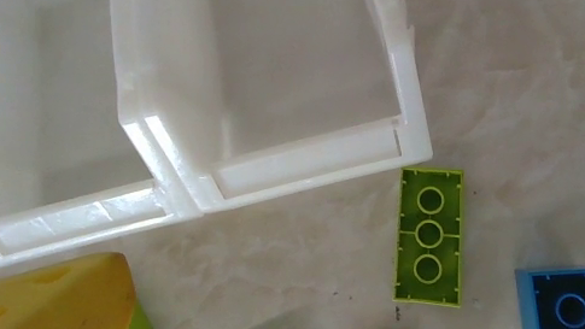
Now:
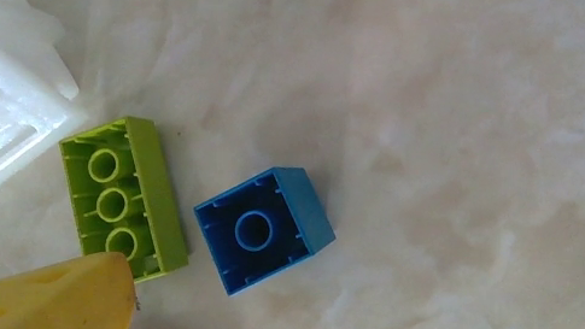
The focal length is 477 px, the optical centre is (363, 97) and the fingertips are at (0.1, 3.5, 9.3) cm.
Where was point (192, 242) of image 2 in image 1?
[465, 285]
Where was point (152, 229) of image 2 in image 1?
[459, 267]
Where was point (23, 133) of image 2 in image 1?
[391, 152]
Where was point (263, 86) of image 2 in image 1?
[558, 183]
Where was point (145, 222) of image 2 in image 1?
[454, 259]
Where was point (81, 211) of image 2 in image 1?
[402, 228]
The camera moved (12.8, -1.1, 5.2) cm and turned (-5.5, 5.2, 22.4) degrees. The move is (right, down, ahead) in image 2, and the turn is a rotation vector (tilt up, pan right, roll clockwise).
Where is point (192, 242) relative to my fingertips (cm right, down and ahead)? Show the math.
Match in image 1: (465, 285)
Lens distortion: small
With the camera's turn undone = (465, 285) rotated by (5.5, -5.2, -22.4) degrees = (471, 190)
Parallax in x = 471 - 192 = 279 px
Pixels from centre = 471 - 363 = 108 px
Depth = (focal length * move right - pixels from centre * move ahead) / parallax = (477 * 12.8 - 108 * 5.2) / 279 = (6105.6 - 561.6) / 279 = 5544 / 279 = 19.9 cm
Right of the camera = (x - centre x) * depth / focal length = (192 - 363) * 19.9 / 477 = -7.1 cm
Down from the camera = (y - centre y) * depth / focal length = (242 - 97) * 19.9 / 477 = 6.0 cm
Offset = (right, down, depth) - fingertips = (-7.1, 6.0, 19.9) - (0.1, 3.5, 9.3) = (-7.2, 2.5, 10.6) cm
If I closed now, would that point be between the fingertips? no
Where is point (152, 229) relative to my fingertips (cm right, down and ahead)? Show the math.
Match in image 1: (459, 267)
Lens distortion: small
With the camera's turn undone = (459, 267) rotated by (5.5, -5.2, -22.4) degrees = (460, 177)
Parallax in x = 460 - 152 = 308 px
Pixels from centre = 460 - 363 = 97 px
Depth = (focal length * move right - pixels from centre * move ahead) / parallax = (477 * 12.8 - 97 * 5.2) / 308 = (6105.6 - 504.4) / 308 = 5601.2 / 308 = 18.2 cm
Right of the camera = (x - centre x) * depth / focal length = (152 - 363) * 18.2 / 477 = -8.1 cm
Down from the camera = (y - centre y) * depth / focal length = (229 - 97) * 18.2 / 477 = 5.0 cm
Offset = (right, down, depth) - fingertips = (-8.1, 5.0, 18.2) - (0.1, 3.5, 9.3) = (-8.2, 1.5, 8.9) cm
If I closed now, would that point be between the fingertips? no
